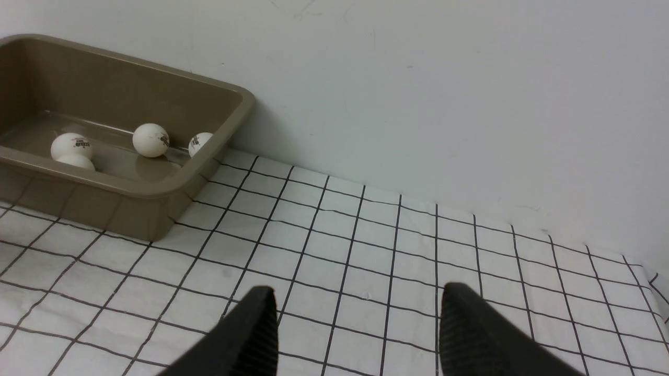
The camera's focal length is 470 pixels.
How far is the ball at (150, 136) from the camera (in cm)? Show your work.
Real span ≈ 3.9 cm
Opposite edges: (150, 123), (150, 157)
Apparent span = 157 - 123 = 34 px
Distance = focal length · real span / apparent span = 470 · 3.9 / 34 = 53.9 cm
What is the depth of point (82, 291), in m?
0.41
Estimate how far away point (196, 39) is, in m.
0.54
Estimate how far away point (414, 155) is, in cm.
57.2
